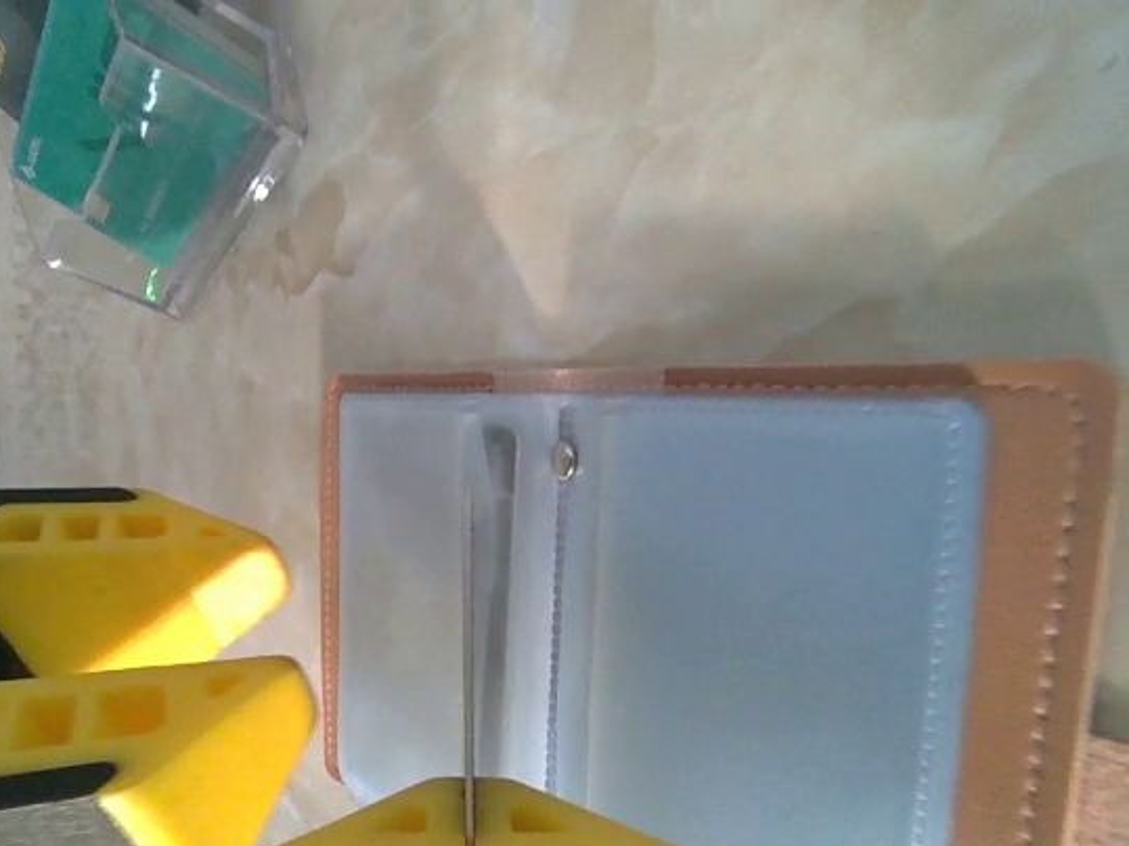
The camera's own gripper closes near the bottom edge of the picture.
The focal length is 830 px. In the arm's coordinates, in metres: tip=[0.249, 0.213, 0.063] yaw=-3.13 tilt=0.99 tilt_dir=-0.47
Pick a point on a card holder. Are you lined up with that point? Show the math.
Card holder: at (801, 602)
Where the gripper would land if it went straight down: (709, 741)
Error right in the picture: about 0.014 m
Error up in the picture: about 0.023 m
Picture right, in the arm's axes = (cos(yaw), sin(yaw)) = (cos(-3.13), sin(-3.13)) = (-1.000, -0.012)
Picture up, in the arm's axes = (-sin(yaw), cos(yaw)) = (0.012, -1.000)
Move = error right * picture right + error up * picture up = 0.014 * (-1.000, -0.012) + 0.023 * (0.012, -1.000) = (-0.014, -0.023) m
Target = tip + move = (0.249, 0.213) + (-0.014, -0.023) = (0.235, 0.190) m
Distance to move = sqrt((-0.014)^2 + (-0.023)^2) = 0.027 m
Lined up (within 0.02 m)? 0.027 >= 0.02, so no
